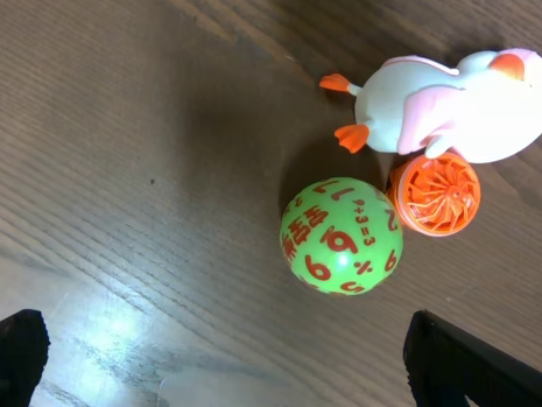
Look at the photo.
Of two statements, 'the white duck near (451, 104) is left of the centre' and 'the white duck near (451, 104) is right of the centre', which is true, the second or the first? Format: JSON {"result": "the second"}
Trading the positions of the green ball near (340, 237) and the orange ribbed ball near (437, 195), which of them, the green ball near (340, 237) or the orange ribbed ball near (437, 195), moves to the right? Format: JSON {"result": "the green ball"}
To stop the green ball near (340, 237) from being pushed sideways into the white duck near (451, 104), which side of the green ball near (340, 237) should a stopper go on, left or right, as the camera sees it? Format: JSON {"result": "right"}
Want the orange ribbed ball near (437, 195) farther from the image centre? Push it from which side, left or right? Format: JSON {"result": "left"}
